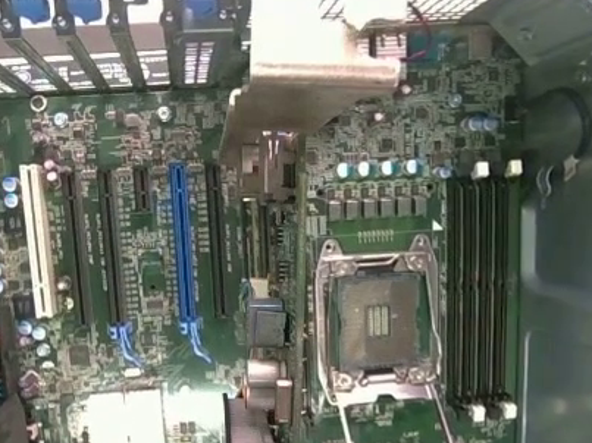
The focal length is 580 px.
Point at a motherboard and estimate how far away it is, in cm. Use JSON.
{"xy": [132, 254], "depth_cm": 34.0}
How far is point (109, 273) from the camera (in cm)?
33.6
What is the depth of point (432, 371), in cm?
36.1
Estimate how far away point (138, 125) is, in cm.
32.9
